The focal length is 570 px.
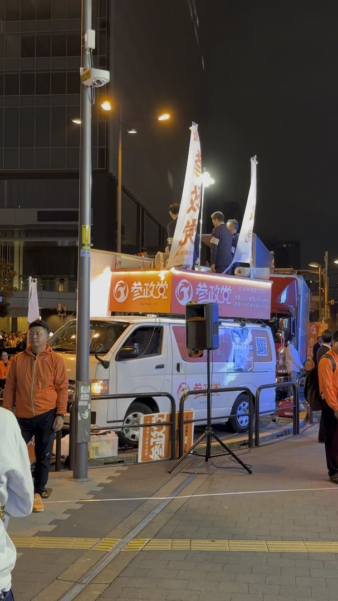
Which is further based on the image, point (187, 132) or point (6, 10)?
point (187, 132)

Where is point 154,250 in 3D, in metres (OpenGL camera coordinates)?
(-0.61, 2.11, -24.03)

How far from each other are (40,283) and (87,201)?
4413 cm

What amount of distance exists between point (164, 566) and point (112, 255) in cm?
737

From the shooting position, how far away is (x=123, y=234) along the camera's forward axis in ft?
153

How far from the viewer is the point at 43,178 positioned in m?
45.9

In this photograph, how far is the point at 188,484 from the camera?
737 centimetres

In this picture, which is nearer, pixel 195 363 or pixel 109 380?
pixel 109 380

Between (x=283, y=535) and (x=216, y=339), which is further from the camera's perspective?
(x=216, y=339)

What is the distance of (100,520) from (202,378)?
5132mm

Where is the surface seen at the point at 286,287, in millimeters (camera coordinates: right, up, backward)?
(3608, 402, -17609)

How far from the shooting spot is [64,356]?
945 centimetres

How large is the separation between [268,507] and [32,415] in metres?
2.76

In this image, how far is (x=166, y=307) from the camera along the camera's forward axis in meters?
10.1

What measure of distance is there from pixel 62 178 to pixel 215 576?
4374 centimetres

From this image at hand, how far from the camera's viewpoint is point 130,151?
4669 cm

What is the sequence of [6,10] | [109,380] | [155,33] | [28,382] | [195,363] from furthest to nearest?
[155,33]
[6,10]
[195,363]
[109,380]
[28,382]

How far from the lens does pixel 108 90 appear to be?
1663 inches

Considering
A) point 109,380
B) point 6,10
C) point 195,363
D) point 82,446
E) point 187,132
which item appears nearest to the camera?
point 82,446

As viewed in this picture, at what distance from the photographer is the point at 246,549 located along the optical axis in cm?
496

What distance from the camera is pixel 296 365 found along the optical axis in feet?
50.0

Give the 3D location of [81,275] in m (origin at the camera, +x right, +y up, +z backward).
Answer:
(-1.14, 0.32, -7.45)

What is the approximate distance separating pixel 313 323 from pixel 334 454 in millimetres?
22096
